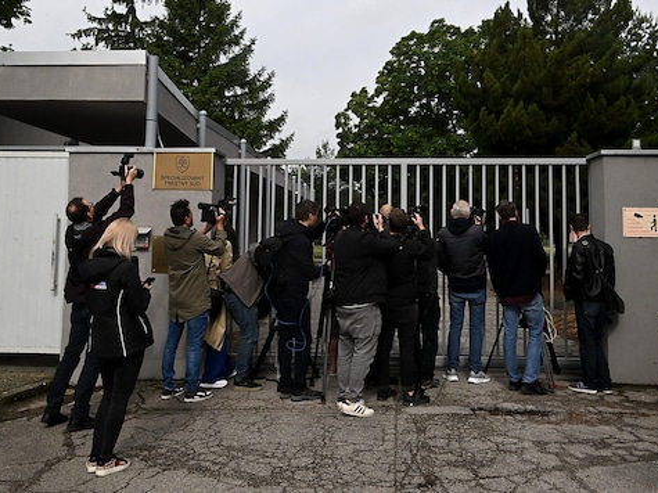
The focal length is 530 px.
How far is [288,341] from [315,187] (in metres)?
2.06

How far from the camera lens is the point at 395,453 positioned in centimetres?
389

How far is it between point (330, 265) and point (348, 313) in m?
0.87

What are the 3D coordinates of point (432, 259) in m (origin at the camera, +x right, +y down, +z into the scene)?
(1.05, 0.13, 5.34)

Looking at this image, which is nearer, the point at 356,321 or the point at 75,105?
the point at 356,321

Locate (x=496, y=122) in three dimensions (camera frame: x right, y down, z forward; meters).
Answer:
(4.46, -3.29, 13.92)

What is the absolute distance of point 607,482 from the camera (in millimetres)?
3343

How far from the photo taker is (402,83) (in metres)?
30.8

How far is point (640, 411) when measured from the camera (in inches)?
187

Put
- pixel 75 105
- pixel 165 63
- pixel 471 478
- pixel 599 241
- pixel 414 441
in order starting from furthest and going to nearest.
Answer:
pixel 165 63
pixel 75 105
pixel 599 241
pixel 414 441
pixel 471 478

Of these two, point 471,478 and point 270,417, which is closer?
point 471,478

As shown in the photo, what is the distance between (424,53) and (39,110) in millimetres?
26013

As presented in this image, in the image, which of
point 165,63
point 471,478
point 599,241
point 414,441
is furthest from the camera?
point 165,63

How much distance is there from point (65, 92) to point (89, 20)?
22922 millimetres

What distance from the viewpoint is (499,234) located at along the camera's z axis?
17.9 feet

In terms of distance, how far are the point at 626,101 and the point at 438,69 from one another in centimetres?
1802

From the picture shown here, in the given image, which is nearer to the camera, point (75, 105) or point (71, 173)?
point (71, 173)

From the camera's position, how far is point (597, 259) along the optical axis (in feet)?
17.3

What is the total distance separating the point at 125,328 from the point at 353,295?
1.93 metres

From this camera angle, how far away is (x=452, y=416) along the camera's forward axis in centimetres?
469

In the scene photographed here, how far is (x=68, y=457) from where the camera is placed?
4.01 meters

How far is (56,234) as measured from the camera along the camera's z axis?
636 centimetres

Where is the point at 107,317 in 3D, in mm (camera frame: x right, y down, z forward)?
(-1460, 472, 3614)
